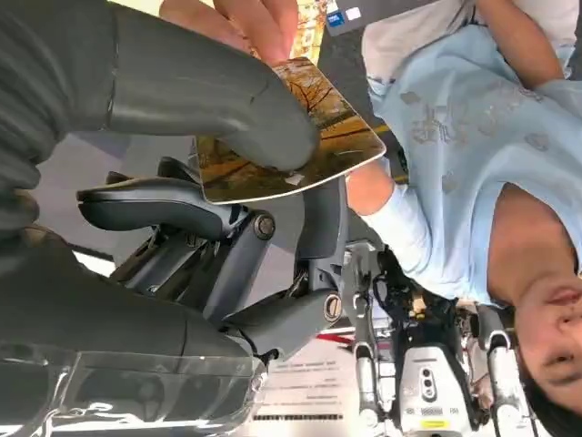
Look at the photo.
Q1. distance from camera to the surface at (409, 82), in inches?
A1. 29.8 in.

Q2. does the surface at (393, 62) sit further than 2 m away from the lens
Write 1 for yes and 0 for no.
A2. 0

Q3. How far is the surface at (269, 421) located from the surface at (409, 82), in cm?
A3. 896.1 cm.

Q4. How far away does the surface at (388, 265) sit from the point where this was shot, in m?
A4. 2.076 m.

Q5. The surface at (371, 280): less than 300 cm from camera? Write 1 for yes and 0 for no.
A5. 1

